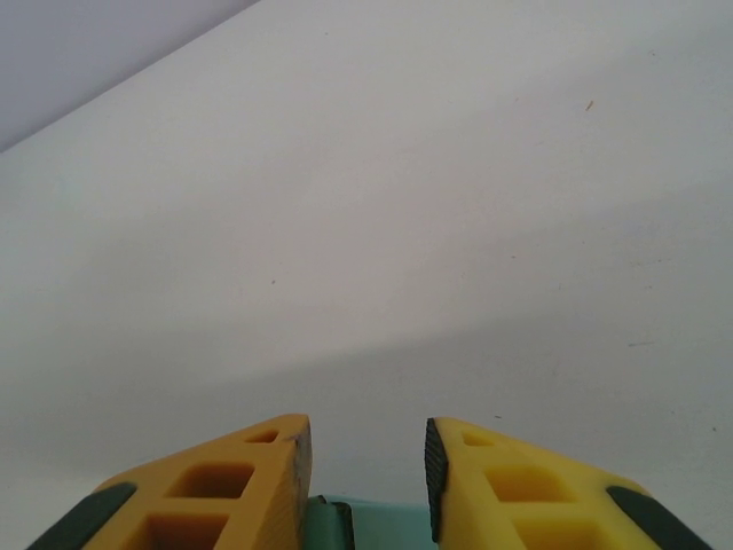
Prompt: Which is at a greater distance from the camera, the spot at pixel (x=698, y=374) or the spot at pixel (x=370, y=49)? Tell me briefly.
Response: I'd go with the spot at pixel (x=370, y=49).

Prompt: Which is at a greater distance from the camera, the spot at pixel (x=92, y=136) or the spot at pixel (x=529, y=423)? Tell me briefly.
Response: I'd go with the spot at pixel (x=92, y=136).

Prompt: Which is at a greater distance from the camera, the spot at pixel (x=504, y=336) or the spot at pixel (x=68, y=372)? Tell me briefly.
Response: I'd go with the spot at pixel (x=68, y=372).

